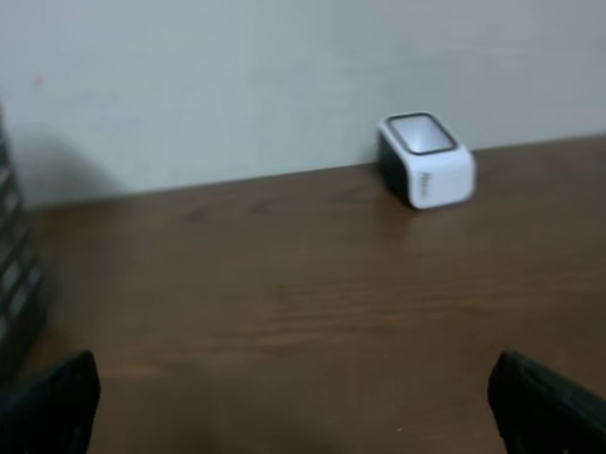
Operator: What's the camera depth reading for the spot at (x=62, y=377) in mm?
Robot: 80 millimeters
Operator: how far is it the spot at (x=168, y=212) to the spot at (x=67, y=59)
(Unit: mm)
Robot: 218 millimeters
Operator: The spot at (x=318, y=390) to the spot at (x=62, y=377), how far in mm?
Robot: 238 millimeters
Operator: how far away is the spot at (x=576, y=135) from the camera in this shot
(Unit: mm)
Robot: 713 millimeters
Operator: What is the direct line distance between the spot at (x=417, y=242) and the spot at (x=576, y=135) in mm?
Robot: 467 millimeters
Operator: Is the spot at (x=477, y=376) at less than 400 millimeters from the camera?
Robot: yes
